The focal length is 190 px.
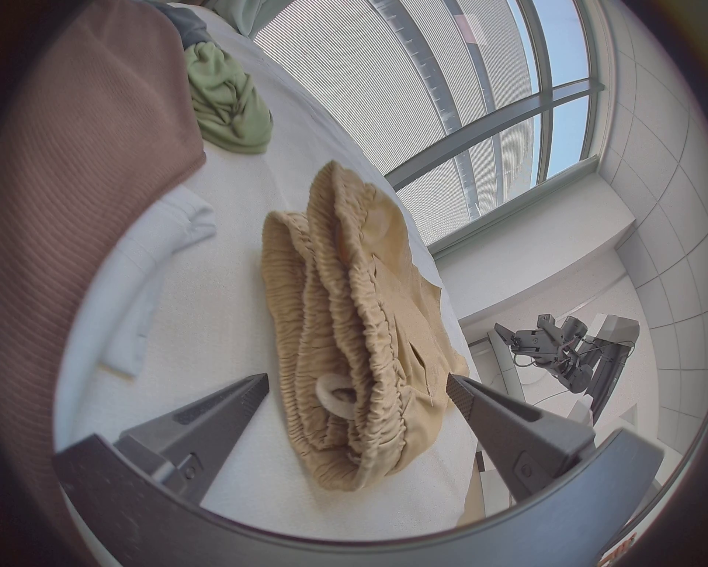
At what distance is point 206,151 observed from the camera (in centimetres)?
9.8

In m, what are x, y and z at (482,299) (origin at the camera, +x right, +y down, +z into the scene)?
(1.304, 0.157, 1.707)

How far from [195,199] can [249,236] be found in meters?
0.039

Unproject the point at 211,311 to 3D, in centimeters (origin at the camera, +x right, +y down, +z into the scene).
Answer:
(-6.4, 1.2, 7.3)

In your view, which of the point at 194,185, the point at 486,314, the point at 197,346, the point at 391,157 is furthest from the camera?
the point at 486,314

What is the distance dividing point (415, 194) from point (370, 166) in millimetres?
726

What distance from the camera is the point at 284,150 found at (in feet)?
0.616

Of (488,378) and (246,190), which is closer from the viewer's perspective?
(246,190)

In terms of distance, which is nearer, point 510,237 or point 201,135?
point 201,135

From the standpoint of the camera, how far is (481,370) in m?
2.047

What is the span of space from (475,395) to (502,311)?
2.612m

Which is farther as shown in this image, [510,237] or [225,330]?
[510,237]

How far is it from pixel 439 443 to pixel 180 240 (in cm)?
31.2

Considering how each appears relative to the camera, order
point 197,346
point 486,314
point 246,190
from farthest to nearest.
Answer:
point 486,314
point 246,190
point 197,346

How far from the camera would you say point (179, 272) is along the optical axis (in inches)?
2.56

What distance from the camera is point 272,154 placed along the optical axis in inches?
6.49

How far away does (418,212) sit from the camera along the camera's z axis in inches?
63.87

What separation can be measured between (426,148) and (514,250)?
1.336 meters

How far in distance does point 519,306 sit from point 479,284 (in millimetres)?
805

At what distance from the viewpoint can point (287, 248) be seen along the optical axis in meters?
0.101

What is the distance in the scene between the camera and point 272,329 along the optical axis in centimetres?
9.7

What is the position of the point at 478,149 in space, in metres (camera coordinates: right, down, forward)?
(0.957, -1.033, 1.109)

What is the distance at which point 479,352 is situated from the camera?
2.117 metres
